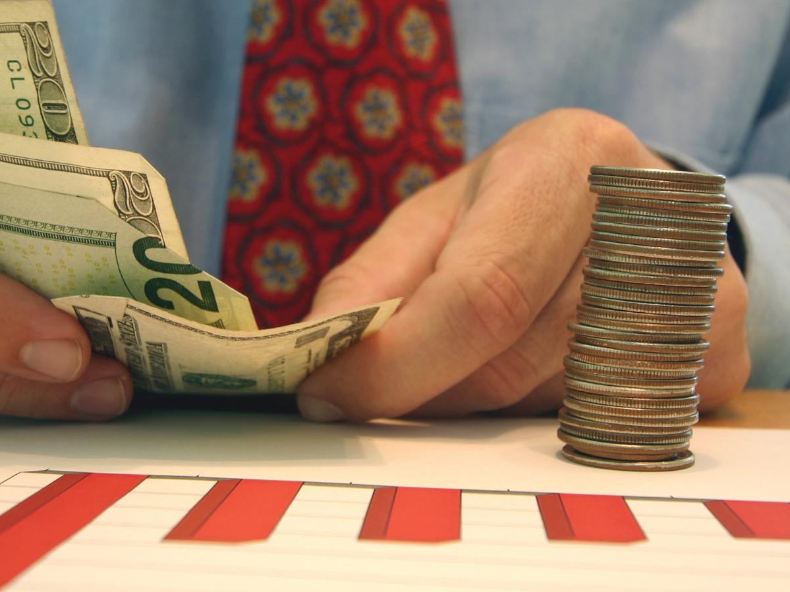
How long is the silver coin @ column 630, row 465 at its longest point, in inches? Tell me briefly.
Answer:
Estimated 0.9 in.
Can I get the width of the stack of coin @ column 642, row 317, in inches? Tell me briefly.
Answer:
Close to 0.9 in.
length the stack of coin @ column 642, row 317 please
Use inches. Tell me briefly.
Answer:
2.1 in or so.
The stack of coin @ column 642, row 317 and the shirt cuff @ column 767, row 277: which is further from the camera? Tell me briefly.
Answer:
Probably the shirt cuff.
